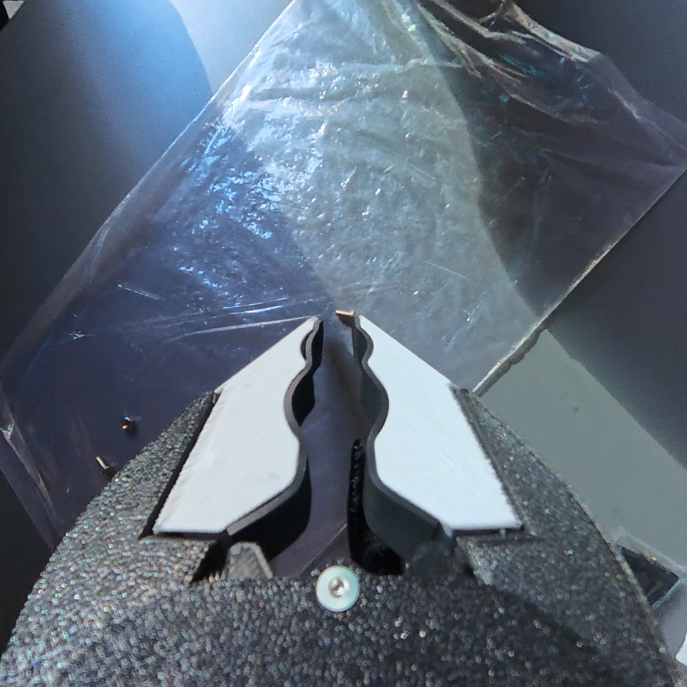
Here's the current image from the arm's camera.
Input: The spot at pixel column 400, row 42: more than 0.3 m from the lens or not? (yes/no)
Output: no
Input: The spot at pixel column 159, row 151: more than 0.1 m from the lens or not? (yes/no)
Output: yes
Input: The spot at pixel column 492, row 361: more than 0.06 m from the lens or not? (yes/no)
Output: yes
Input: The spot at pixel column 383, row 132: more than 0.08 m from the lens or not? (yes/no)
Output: yes
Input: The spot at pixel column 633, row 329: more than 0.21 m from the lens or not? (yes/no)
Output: no
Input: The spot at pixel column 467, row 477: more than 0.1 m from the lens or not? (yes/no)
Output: no
